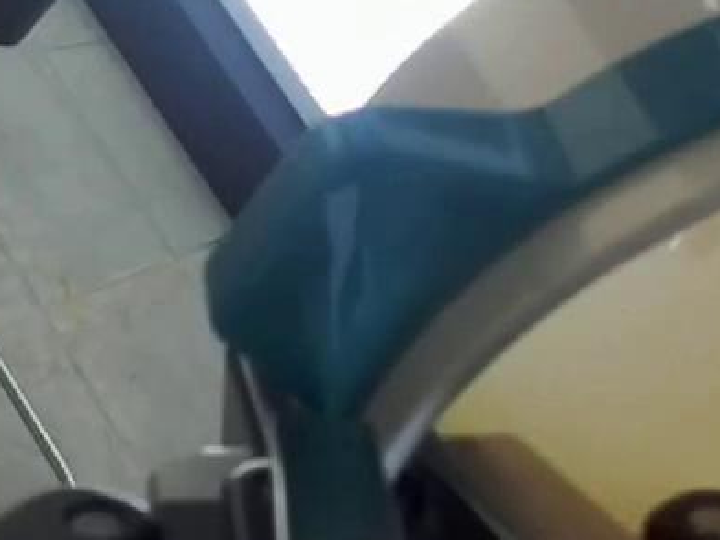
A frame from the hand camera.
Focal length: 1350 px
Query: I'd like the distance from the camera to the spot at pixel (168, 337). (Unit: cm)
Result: 430
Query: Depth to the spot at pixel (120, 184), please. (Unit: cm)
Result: 446
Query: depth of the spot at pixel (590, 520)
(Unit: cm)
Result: 13
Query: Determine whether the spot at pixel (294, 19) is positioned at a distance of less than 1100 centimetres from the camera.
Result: yes
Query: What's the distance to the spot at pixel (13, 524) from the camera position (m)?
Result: 0.11
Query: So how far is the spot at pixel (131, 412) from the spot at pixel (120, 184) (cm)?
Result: 84
